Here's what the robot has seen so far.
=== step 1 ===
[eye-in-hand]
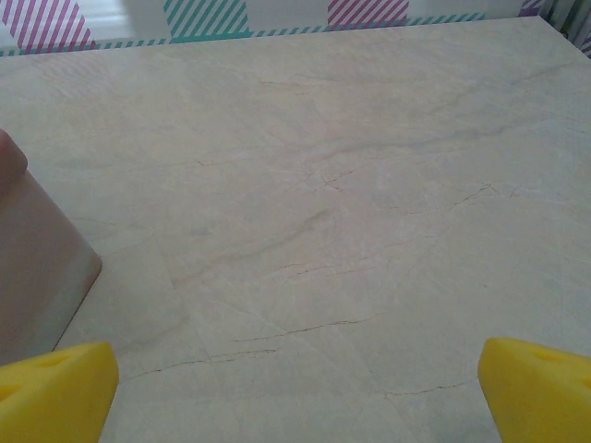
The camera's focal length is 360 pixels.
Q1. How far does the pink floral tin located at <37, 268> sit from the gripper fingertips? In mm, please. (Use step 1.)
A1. 125 mm

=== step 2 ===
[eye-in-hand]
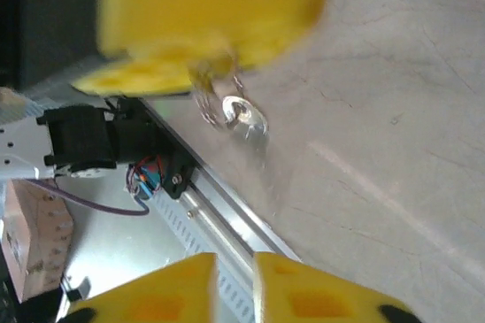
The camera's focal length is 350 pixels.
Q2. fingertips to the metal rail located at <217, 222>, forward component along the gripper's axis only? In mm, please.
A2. 267 mm

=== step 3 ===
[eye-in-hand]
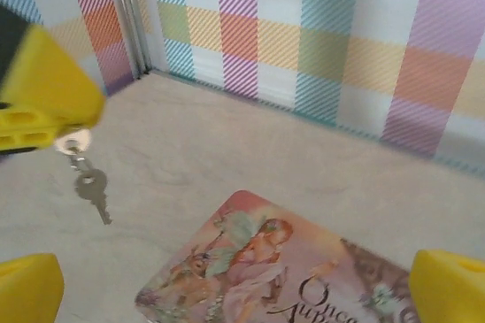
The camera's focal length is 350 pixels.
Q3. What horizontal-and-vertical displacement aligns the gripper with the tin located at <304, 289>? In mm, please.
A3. right 68 mm / down 196 mm

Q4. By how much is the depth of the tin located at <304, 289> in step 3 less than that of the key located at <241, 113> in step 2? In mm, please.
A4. 59 mm

